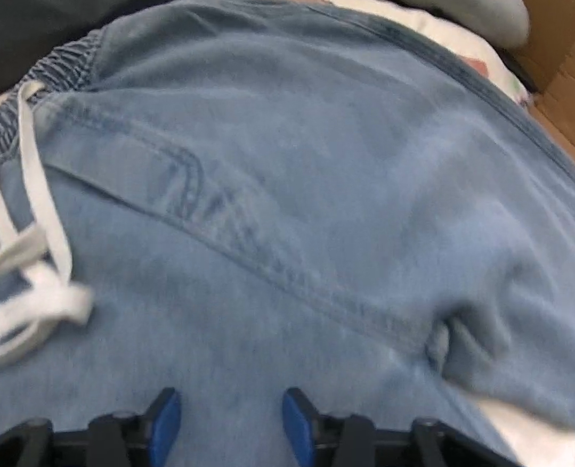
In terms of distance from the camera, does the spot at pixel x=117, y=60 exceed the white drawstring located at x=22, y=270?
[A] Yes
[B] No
[A] Yes
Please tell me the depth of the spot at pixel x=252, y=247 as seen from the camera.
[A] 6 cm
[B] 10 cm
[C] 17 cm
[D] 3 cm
[C] 17 cm
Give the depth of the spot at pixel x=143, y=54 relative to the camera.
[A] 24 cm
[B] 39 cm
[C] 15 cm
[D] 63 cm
[A] 24 cm
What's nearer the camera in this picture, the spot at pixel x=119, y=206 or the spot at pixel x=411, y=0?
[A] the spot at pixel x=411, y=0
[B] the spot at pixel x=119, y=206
[B] the spot at pixel x=119, y=206
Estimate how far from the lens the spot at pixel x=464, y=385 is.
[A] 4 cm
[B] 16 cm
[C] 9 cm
[B] 16 cm
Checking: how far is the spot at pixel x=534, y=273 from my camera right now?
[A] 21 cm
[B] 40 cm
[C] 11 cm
[A] 21 cm
